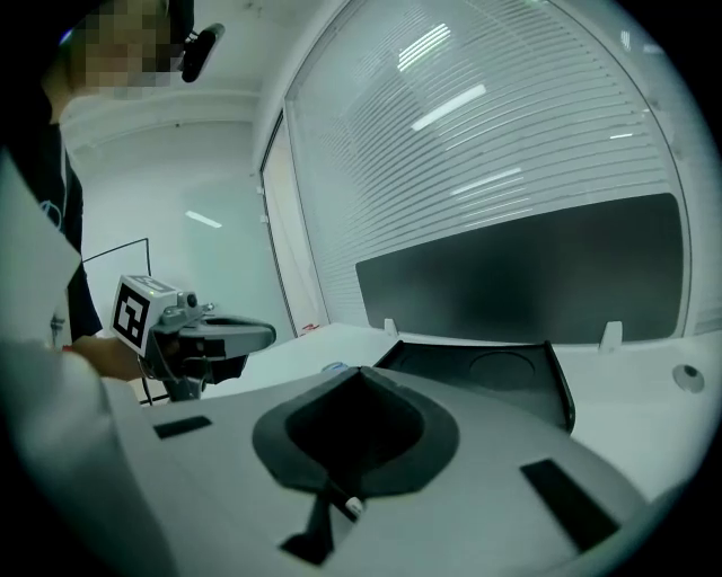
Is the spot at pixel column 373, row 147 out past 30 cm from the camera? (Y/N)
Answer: Y
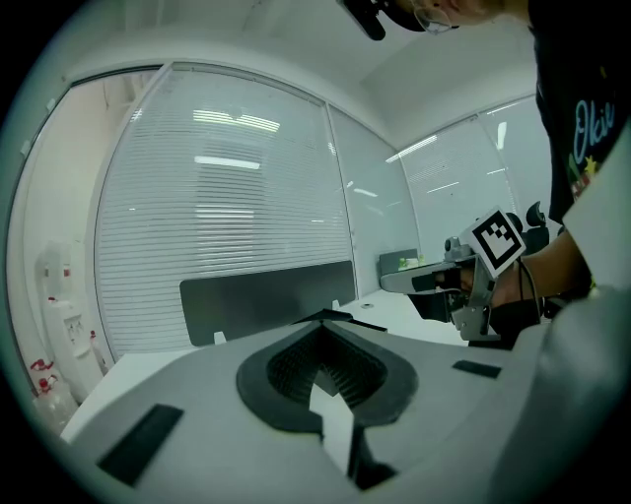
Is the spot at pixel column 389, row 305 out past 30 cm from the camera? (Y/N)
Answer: Y
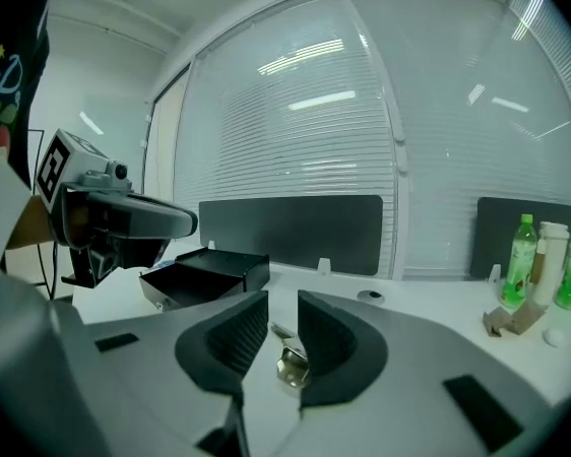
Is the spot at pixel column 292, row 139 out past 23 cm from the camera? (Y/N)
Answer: Y
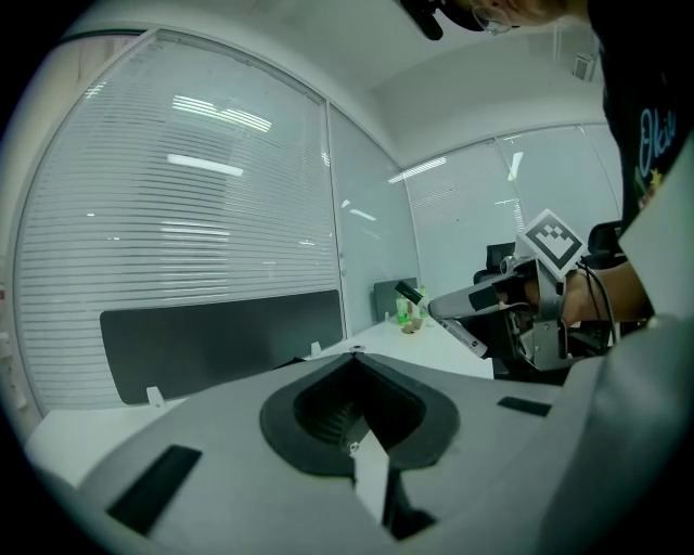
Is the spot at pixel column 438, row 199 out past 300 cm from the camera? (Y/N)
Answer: N
